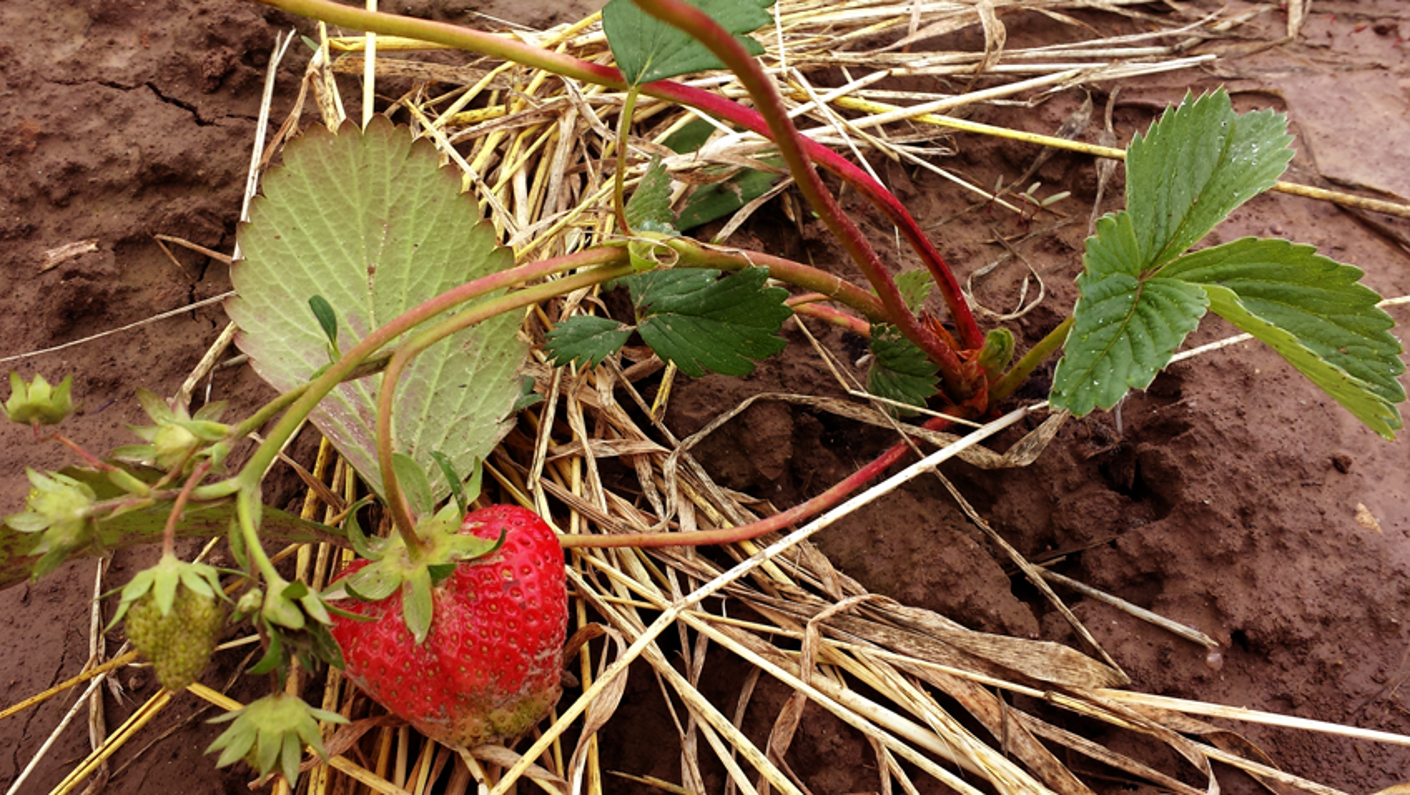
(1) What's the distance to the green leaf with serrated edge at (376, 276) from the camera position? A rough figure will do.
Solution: 198 millimetres
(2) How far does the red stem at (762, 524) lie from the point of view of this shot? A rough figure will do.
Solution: 214 millimetres
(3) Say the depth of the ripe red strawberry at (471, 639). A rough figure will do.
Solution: 171 millimetres
